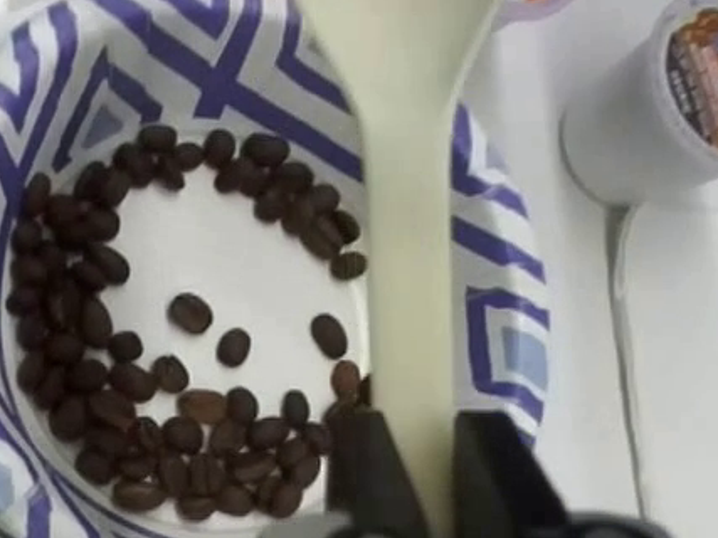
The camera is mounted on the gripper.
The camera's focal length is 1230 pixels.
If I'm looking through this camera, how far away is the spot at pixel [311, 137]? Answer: About 310mm.
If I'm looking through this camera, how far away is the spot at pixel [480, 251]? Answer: About 299mm.
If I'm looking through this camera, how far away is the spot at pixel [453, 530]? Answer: About 170mm.
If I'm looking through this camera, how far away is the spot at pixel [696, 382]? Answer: About 359mm.
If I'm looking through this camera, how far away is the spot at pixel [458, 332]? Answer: About 301mm.
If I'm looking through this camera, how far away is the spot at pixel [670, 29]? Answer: About 327mm.
